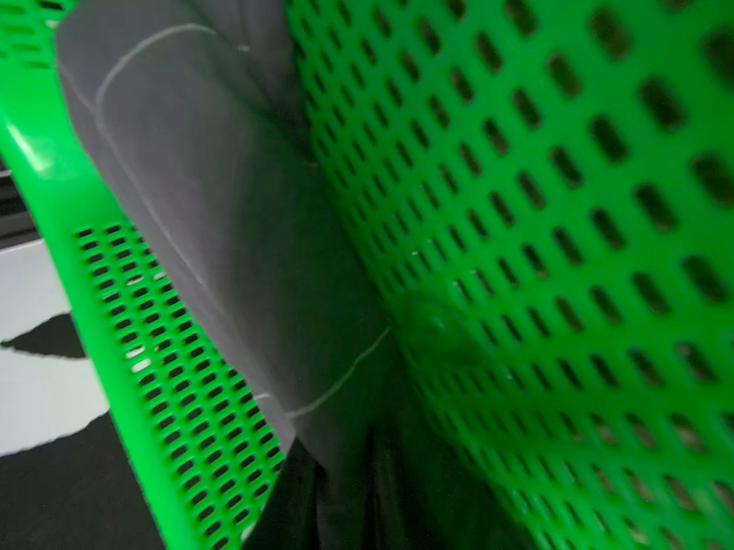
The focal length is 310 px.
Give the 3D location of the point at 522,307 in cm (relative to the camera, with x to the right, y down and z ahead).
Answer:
(3.2, 0.6, 6.4)

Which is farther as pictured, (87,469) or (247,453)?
(87,469)

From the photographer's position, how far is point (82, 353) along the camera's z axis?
18.9 centimetres

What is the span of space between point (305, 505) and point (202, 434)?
0.092m

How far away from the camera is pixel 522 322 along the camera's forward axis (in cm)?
6.6

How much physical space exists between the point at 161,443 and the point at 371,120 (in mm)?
147

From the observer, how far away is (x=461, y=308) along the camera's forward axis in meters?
0.074

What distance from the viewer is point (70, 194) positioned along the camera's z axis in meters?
0.141

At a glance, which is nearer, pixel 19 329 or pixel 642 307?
pixel 642 307

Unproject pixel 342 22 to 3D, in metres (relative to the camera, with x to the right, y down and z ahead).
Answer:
(-0.005, -0.049, 0.063)

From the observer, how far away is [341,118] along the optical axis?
2.86 inches

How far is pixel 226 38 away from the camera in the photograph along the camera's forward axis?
0.071 meters

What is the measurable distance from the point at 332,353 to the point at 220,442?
9.7cm

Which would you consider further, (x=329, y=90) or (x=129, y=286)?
(x=129, y=286)

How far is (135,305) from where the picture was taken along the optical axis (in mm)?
141

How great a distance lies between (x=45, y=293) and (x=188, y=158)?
0.212 meters

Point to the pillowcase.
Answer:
(206, 214)

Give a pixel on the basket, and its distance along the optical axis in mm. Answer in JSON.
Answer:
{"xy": [587, 239], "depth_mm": 52}

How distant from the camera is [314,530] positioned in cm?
6.8
